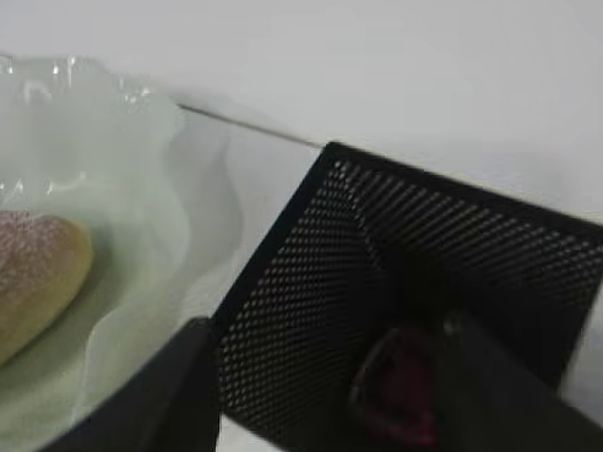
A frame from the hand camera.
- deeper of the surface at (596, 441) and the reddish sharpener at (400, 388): the reddish sharpener at (400, 388)
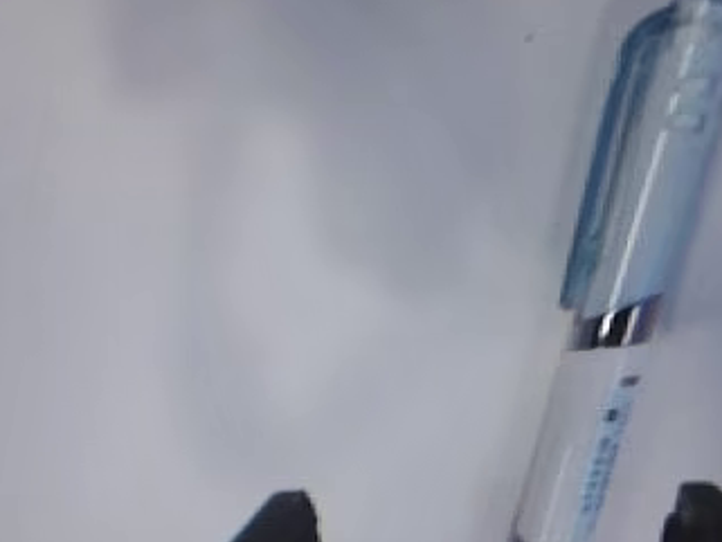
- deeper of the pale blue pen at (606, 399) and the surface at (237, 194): the surface at (237, 194)
